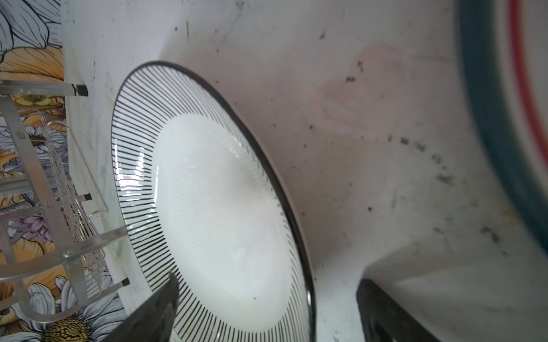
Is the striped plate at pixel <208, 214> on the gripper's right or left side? left
